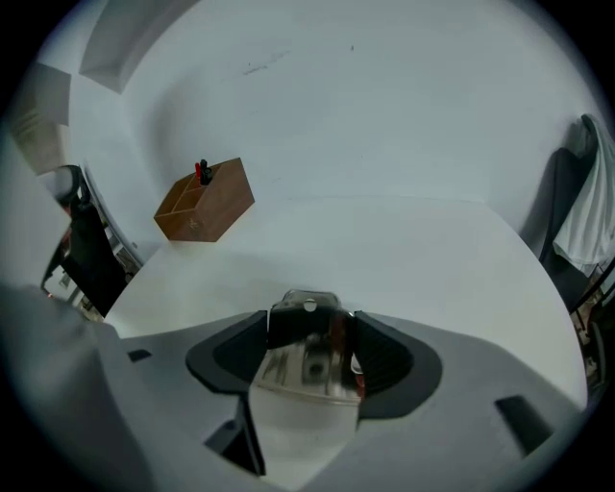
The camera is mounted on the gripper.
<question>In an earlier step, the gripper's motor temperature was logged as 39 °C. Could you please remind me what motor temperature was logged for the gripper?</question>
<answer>It was 39 °C.</answer>
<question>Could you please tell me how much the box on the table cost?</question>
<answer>I'm sorry, but I can't tell its price from the photo.</answer>
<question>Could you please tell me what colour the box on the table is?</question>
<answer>The box on the table is brown.</answer>
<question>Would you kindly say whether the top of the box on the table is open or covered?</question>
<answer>The top of the box is open, showing its compartments.</answer>
<question>Depth check: is the point at (210, 170) in front of the point at (264, 200) from the camera's point of view?</question>
<answer>Yes</answer>
<question>What's the straight distance from the point at (296, 193) over to the point at (264, 200), in cm?</question>
<answer>About 8.6cm</answer>
<question>What is the depth value of the smooth white table at (413, 251), in cm?</question>
<answer>About 19.5cm</answer>
